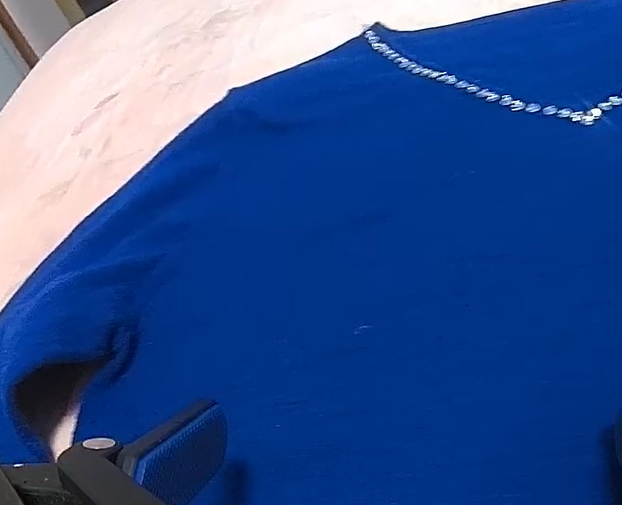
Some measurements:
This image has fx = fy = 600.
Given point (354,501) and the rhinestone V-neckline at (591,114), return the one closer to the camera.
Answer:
Point (354,501).
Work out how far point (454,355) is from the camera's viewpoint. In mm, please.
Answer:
188 millimetres.
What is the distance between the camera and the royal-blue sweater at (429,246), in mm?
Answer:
224 millimetres.
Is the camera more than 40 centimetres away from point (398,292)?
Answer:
Nope.
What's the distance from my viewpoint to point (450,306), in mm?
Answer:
201 millimetres.
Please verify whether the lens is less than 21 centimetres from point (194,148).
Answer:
Nope.
